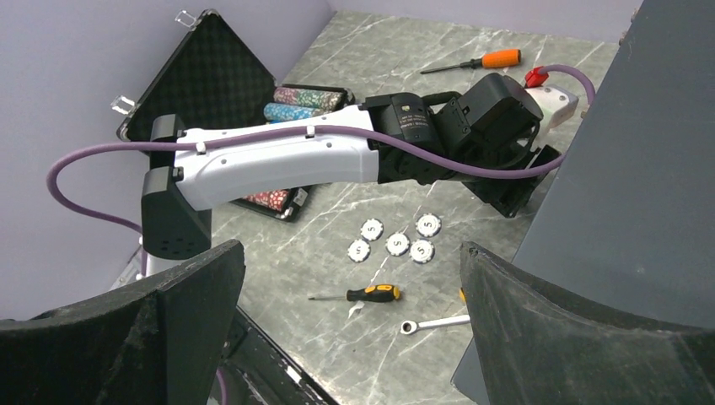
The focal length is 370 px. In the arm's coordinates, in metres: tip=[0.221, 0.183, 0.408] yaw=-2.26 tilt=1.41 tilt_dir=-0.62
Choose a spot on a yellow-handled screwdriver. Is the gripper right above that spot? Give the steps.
Yellow-handled screwdriver: pixel (383, 293)
Spot straight below the gripper: (486, 359)
Offset right in the image: about -0.128 m
Offset up in the image: about 0.093 m
Image right, in the arm's axes = (cos(yaw), sin(yaw)) = (cos(-2.26), sin(-2.26)) = (-0.636, -0.772)
Image up, in the arm's axes = (-sin(yaw), cos(yaw)) = (0.772, -0.636)
Move = offset right * image right + offset up * image up = -0.128 * (-0.636, -0.772) + 0.093 * (0.772, -0.636) = (0.153, 0.040) m
New position = tip + move = (0.221, 0.183) + (0.153, 0.040) = (0.374, 0.223) m
Distance to move = sqrt(0.153^2 + 0.040^2) = 0.158 m
Lined up (within 0.02 m)? 0.158 >= 0.02, so no
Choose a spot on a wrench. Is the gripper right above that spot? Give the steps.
Wrench: pixel (411, 326)
Spot straight below the gripper: (486, 359)
Offset right in the image: about -0.097 m
Offset up in the image: about 0.047 m
Image right, in the arm's axes = (cos(yaw), sin(yaw)) = (cos(-2.26), sin(-2.26)) = (-0.636, -0.772)
Image up, in the arm's axes = (-sin(yaw), cos(yaw)) = (0.772, -0.636)
Move = offset right * image right + offset up * image up = -0.097 * (-0.636, -0.772) + 0.047 * (0.772, -0.636) = (0.098, 0.045) m
New position = tip + move = (0.221, 0.183) + (0.098, 0.045) = (0.319, 0.228) m
Distance to move = sqrt(0.098^2 + 0.045^2) = 0.108 m
Lined up (within 0.02 m)? 0.108 >= 0.02, so no
